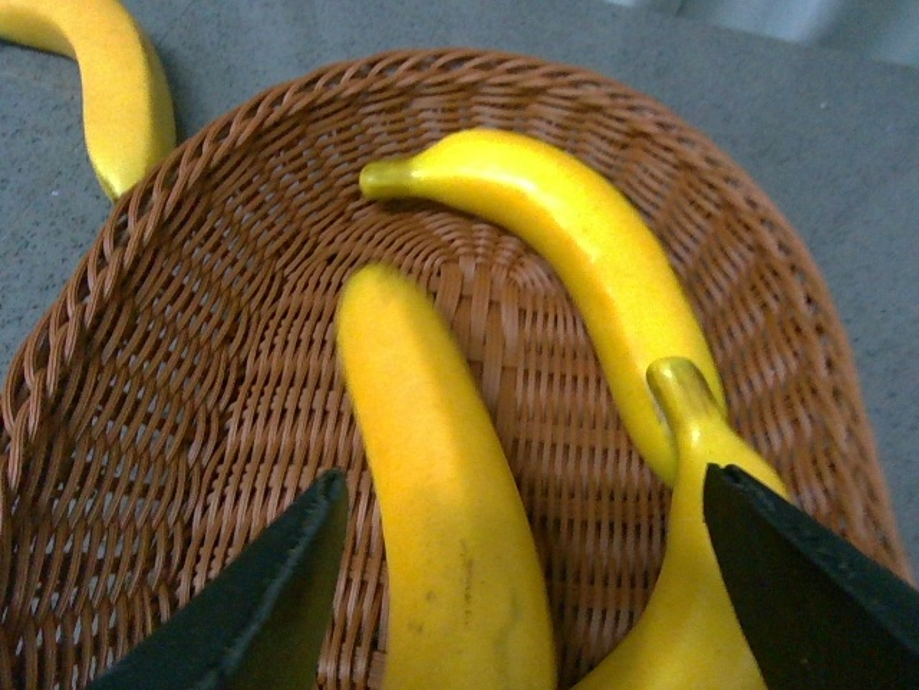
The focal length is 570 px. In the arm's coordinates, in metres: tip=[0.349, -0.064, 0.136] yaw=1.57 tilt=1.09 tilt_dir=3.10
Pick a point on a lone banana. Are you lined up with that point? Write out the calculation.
Lone banana: at (122, 86)
Where the gripper would land if lowered straight down: (478, 541)
Offset right in the image: about -0.161 m
Offset up in the image: about 0.209 m
Image right, in the arm's axes = (cos(yaw), sin(yaw)) = (cos(1.57), sin(1.57)) = (0.001, 1.000)
Image up, in the arm's axes = (-sin(yaw), cos(yaw)) = (-1.000, 0.001)
Move = offset right * image right + offset up * image up = -0.161 * (0.001, 1.000) + 0.209 * (-1.000, 0.001) = (-0.209, -0.161) m
Goal = tip + move = (0.349, -0.064) + (-0.209, -0.161) = (0.140, -0.225) m
Distance to move = sqrt((-0.209)^2 + (-0.161)^2) = 0.264 m
Lined up (within 0.02 m)? 0.264 >= 0.02, so no
